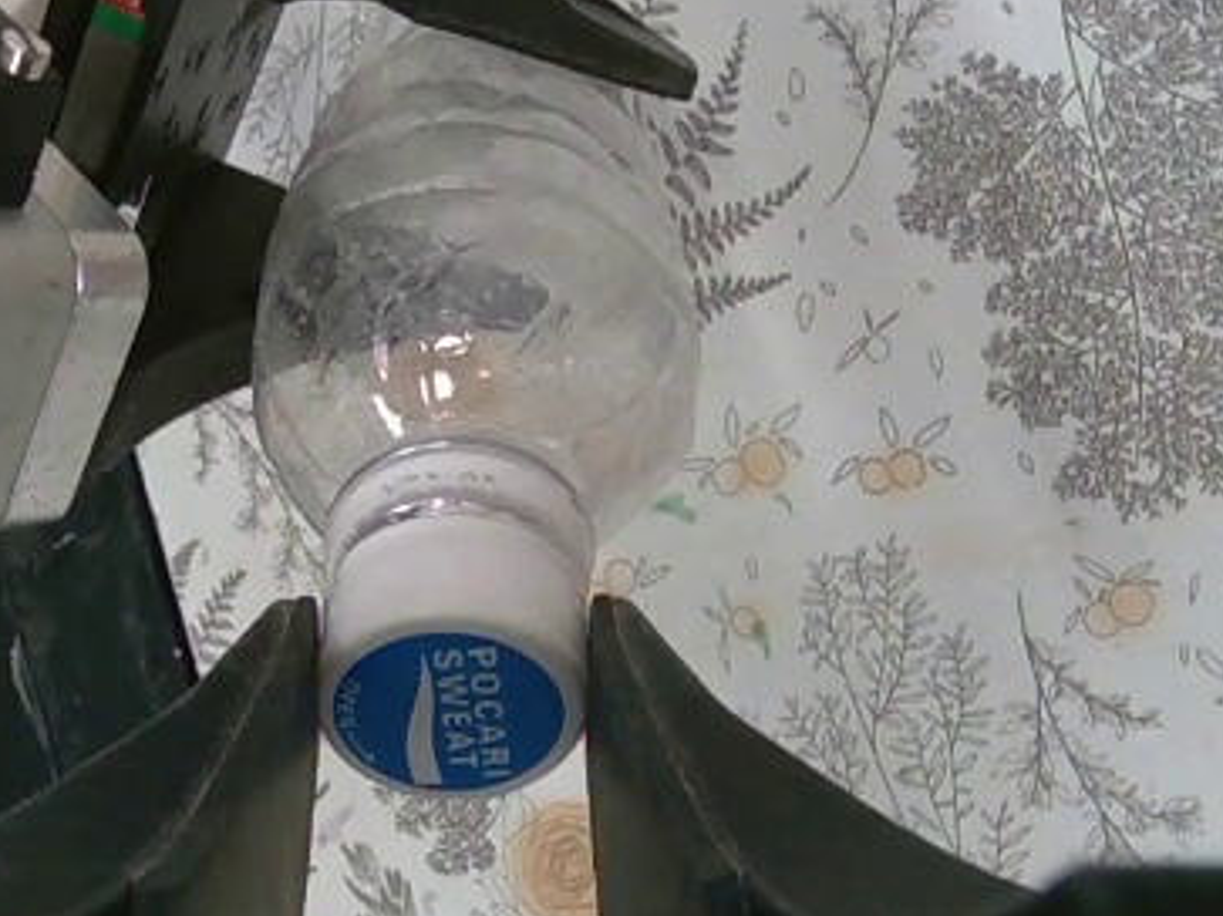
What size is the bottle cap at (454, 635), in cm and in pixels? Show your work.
Physical size ≈ 3.7 cm
Edges: (448, 793), (462, 454)
Apparent size = √((462 − 448)² + (793 − 454)²) = 339 px
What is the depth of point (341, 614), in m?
0.138
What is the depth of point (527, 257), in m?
0.174
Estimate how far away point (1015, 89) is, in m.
0.323
